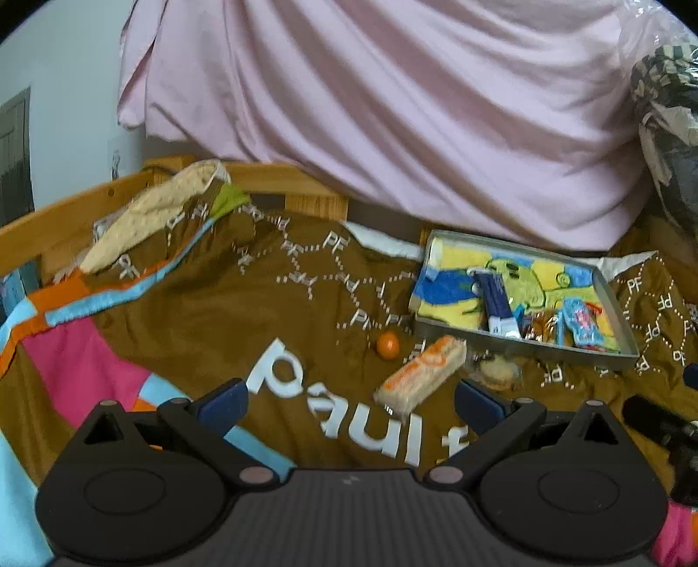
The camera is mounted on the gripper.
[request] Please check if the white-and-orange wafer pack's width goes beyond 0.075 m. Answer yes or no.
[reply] no
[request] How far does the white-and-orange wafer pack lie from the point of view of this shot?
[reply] about 0.322 m
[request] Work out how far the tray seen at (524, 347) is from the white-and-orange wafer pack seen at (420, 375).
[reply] about 0.164 m
